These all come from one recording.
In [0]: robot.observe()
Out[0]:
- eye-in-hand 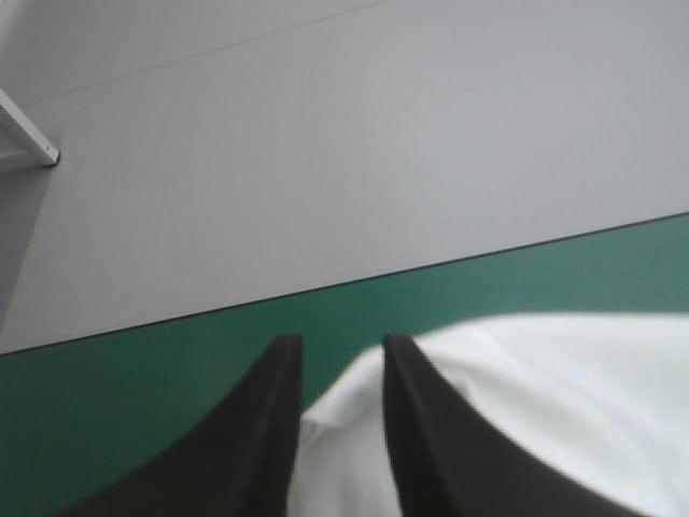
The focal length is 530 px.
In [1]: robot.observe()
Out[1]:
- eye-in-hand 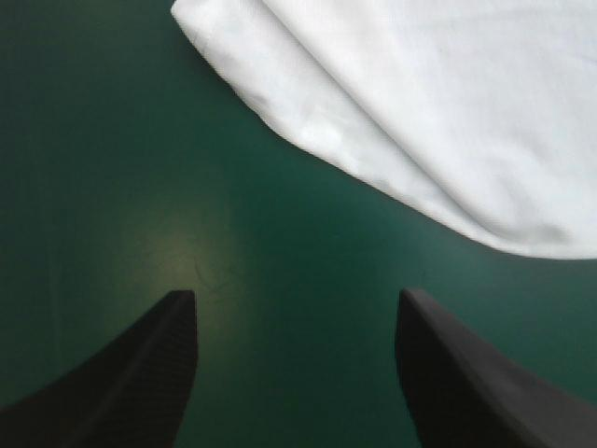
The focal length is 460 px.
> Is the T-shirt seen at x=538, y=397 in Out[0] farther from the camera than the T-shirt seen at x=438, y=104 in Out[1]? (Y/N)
Y
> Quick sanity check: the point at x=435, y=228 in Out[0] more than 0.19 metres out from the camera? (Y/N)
Y
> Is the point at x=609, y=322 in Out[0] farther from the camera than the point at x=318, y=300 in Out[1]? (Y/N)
Y
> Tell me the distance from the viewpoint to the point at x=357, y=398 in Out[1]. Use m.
0.251 metres
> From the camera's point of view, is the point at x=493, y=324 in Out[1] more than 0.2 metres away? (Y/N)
Y
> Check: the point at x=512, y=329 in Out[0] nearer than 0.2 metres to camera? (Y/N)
N
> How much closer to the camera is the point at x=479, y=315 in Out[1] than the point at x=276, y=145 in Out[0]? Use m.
0.218 metres
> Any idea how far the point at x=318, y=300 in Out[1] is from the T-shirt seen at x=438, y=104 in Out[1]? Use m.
0.120 metres
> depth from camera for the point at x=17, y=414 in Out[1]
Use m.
0.066 metres
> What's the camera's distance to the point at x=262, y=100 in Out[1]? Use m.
0.238 metres
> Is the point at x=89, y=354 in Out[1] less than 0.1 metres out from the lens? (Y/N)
N
